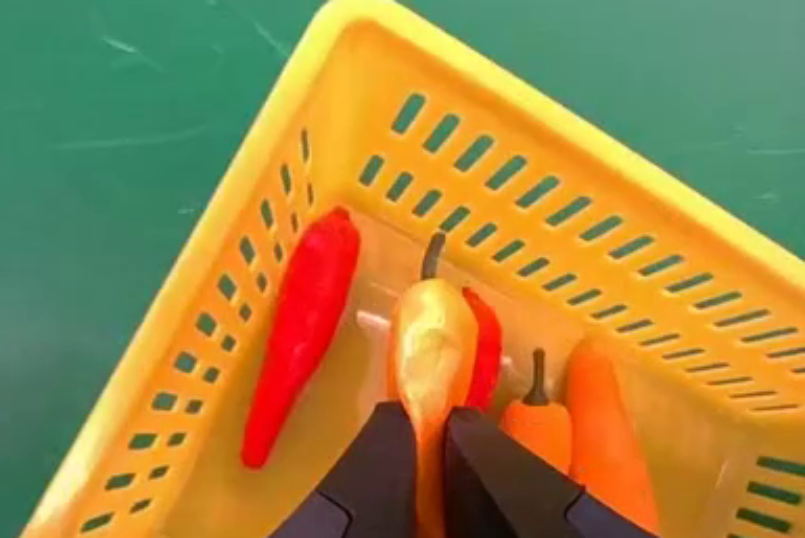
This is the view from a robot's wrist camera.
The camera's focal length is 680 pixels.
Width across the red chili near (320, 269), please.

0.5 in

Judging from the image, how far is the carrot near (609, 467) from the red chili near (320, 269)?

2.9 in

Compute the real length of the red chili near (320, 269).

2.2 in

